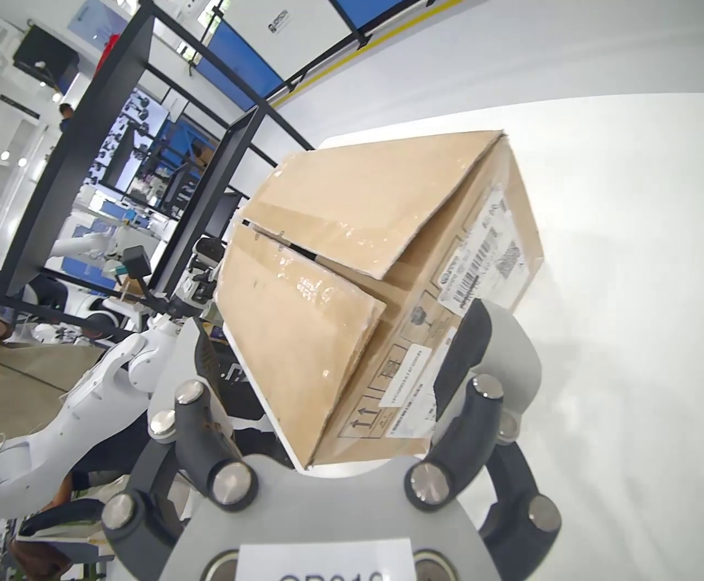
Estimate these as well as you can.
The camera depth at the spot at column 355, row 556 is 0.049 m.
As far as I can tell, the spot at column 403, row 16 is 2.052 m from the camera.
Given the spot at column 313, row 485 and the spot at column 361, row 65, the farther one from the lens is the spot at column 361, row 65.
